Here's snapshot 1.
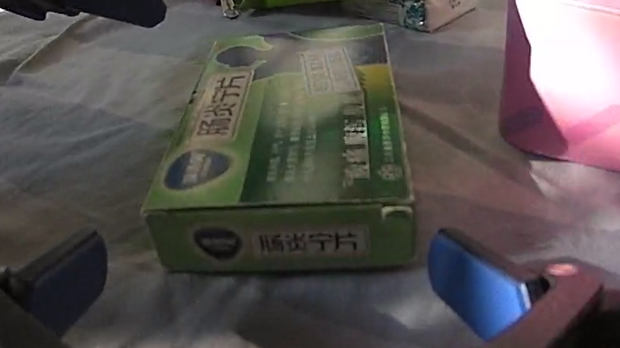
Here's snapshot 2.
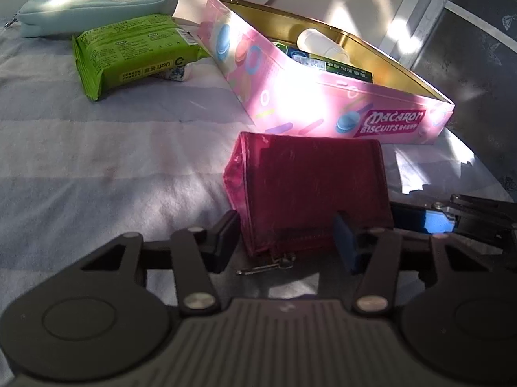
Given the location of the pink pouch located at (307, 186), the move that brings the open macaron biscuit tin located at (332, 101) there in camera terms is 1 in left, 2 in down and 4 in back.
